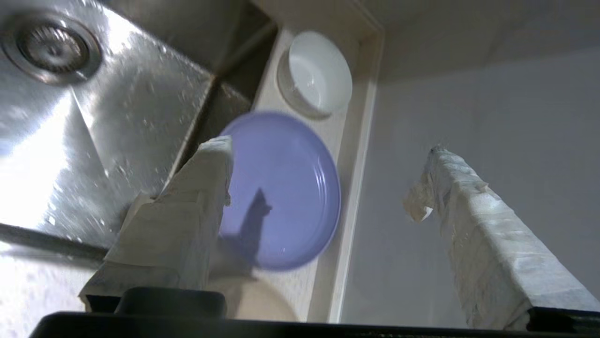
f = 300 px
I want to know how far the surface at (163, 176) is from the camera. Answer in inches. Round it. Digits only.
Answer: 20
